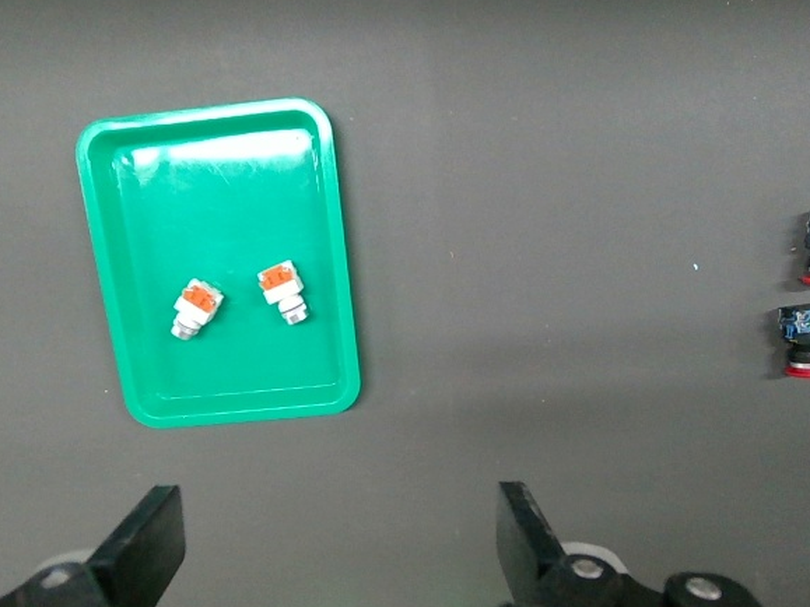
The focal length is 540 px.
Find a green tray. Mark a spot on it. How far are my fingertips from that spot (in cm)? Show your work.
Where the fingertips would meet: pixel (342, 519), depth ≈ 16.4 cm
Green tray: pixel (218, 193), depth ≈ 58.1 cm
Ahead = object depth - fingertip depth = 58.1 - 16.4 = 41.7 cm
Right of the fingertips ≈ -15.9 cm
Down from the fingertips ≈ -19.3 cm
Total distance = √(ahead² + right² + down²) = √(41.7² + (-15.9)² + (-19.3)²) = 48.6 cm
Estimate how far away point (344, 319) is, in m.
0.57
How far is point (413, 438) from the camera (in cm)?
62.9
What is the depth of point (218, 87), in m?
0.56
